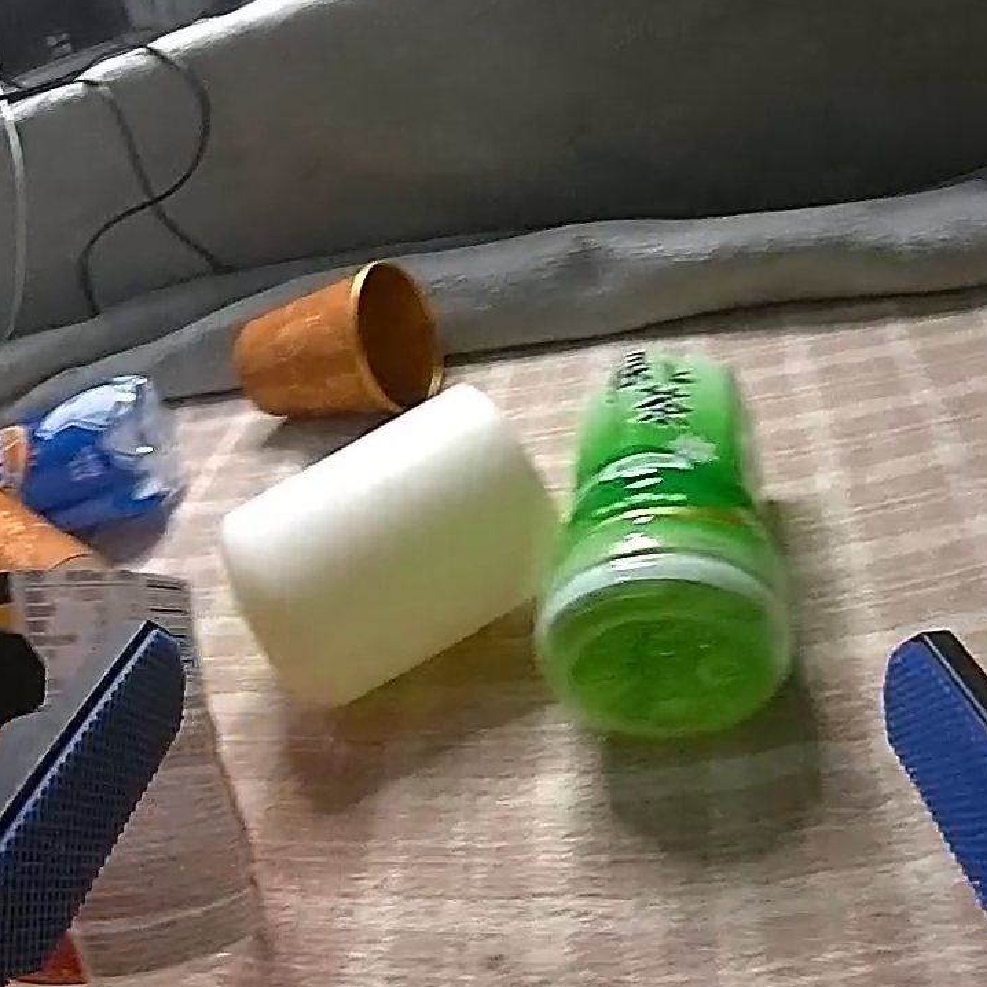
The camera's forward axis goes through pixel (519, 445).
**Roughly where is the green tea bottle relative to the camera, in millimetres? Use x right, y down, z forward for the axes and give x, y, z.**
31, 38, 181

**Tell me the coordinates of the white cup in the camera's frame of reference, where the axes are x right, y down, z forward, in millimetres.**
-37, 41, 223

